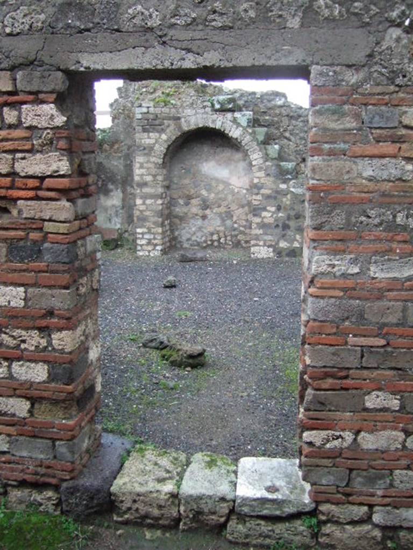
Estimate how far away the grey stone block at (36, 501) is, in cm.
360.9
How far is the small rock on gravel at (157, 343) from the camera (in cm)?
659.0
